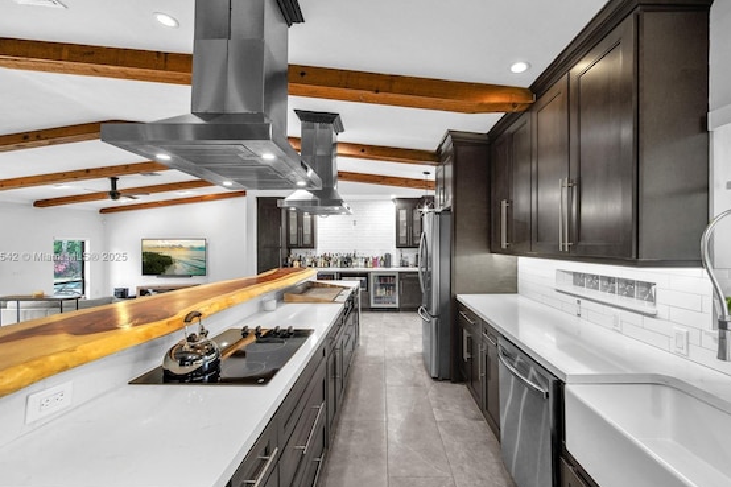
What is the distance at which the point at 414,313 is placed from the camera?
7460mm

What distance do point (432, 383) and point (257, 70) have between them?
126 inches

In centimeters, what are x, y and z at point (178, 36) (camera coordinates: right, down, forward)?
(-121, -134, 241)

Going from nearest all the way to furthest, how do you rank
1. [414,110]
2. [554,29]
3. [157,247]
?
[554,29]
[414,110]
[157,247]

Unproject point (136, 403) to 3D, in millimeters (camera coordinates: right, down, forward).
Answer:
(-788, 554, 1235)

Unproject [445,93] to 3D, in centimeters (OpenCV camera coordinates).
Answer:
(62, -115, 273)

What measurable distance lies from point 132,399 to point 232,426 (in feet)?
1.58

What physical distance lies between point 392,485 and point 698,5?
2.91m

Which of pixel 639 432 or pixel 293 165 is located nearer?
pixel 639 432

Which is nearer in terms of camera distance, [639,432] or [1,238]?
[639,432]

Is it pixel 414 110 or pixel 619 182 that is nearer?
pixel 619 182

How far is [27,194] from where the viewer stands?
7.29 metres

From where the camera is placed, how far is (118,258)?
9410 mm

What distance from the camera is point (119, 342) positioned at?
132 centimetres

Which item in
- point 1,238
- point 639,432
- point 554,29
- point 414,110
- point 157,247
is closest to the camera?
point 639,432

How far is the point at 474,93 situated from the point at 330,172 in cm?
183

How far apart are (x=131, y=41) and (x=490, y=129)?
10.1 ft

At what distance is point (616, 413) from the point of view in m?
1.33

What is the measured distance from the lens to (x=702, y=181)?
153cm

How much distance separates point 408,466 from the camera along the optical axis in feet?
7.47

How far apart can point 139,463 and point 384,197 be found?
7780 mm

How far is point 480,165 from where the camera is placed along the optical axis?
150 inches

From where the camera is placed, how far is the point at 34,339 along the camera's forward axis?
1266 mm
